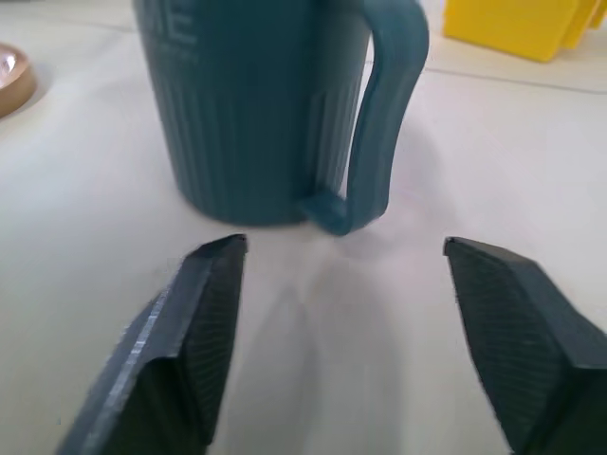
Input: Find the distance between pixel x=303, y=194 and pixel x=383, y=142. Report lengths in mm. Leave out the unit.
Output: 42
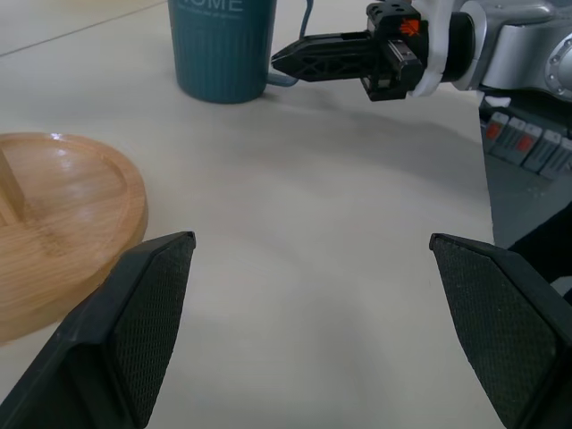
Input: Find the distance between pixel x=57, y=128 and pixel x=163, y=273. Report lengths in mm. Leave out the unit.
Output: 213
